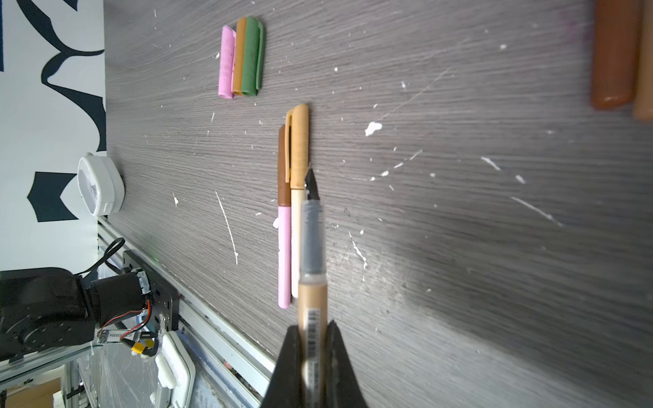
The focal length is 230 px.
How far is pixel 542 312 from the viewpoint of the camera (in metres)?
0.10

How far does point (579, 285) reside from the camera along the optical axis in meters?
0.10

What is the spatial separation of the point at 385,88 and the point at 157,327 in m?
0.41

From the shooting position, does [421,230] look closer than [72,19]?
Yes

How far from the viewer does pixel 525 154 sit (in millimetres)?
104

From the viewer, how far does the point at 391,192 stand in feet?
0.46

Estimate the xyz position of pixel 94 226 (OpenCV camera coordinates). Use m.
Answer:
(-0.525, 0.045, 0.553)

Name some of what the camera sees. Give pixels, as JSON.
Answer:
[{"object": "uncapped tan pen", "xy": [312, 247]}]

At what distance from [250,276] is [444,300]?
0.17 meters

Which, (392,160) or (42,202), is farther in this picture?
(42,202)

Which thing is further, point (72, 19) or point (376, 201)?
point (72, 19)

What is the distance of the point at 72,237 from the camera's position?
527mm

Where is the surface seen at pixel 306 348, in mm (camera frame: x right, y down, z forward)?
(-2, 48, 83)

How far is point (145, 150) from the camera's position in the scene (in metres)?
0.36

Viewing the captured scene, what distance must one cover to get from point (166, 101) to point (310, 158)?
0.26 metres

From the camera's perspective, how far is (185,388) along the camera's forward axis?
26.8 centimetres

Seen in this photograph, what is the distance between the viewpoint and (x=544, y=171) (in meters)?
0.10

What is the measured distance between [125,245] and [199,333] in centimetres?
28.3
